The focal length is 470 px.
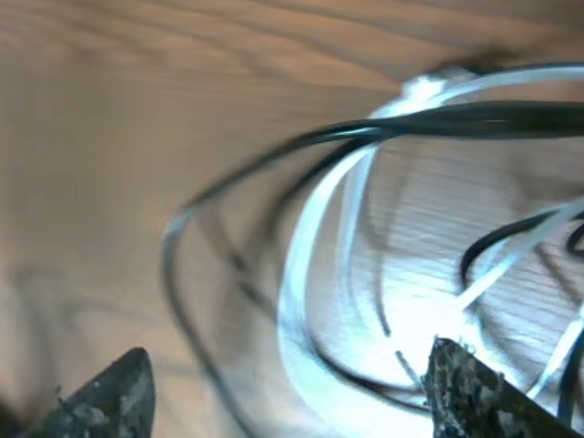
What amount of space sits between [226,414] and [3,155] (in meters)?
0.331

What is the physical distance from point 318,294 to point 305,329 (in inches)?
0.90

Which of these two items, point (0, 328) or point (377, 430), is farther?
point (0, 328)

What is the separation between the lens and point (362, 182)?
0.226 metres

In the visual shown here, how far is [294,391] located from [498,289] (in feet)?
0.424

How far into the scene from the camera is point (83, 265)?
37.7 cm

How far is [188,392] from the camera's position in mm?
318

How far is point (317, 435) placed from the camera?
258mm

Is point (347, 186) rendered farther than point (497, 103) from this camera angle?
Yes

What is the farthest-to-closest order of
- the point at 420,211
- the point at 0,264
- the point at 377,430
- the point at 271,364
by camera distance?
1. the point at 0,264
2. the point at 271,364
3. the point at 377,430
4. the point at 420,211

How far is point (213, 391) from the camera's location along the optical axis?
30.4 cm

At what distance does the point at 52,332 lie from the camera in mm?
421

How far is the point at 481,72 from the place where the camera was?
0.626 feet

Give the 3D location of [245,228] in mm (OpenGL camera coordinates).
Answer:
(-27, -5, -273)

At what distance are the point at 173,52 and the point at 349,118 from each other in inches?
5.22

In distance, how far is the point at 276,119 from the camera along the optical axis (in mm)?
251

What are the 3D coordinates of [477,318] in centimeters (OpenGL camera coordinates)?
(8.0, -4.3, -20.2)

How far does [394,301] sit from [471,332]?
0.037 m

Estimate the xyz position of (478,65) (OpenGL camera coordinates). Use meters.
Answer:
(0.076, 0.063, -0.191)

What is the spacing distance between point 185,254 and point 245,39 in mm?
139

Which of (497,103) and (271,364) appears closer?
(497,103)

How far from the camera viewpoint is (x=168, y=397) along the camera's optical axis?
0.331m

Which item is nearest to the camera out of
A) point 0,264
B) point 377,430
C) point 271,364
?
point 377,430
